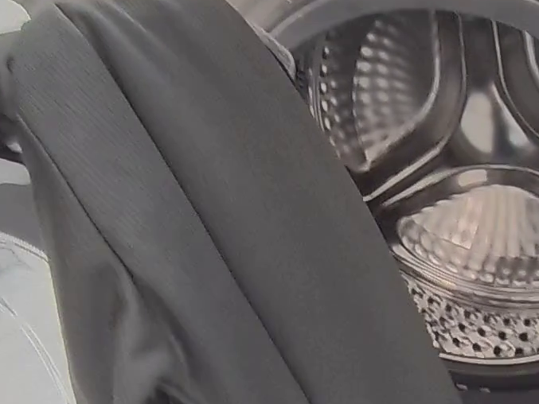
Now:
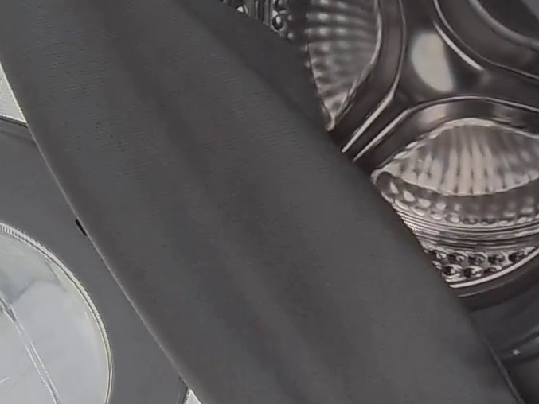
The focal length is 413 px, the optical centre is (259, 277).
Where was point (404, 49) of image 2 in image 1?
[459, 110]
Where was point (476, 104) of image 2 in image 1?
[520, 175]
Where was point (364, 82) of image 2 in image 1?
[410, 133]
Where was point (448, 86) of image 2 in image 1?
[490, 148]
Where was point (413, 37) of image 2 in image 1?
[468, 98]
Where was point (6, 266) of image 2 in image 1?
[31, 294]
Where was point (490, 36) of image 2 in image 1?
out of view
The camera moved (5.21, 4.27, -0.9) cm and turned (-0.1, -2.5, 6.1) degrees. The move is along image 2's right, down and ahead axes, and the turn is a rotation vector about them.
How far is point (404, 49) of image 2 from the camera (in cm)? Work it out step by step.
Match in image 1: (459, 110)
Lens distortion: too large to triangulate
Depth by eye ≈ 40.3 cm
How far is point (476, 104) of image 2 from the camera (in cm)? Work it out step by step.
Match in image 1: (520, 175)
Lens distortion: too large to triangulate
Depth by eye ≈ 40.1 cm
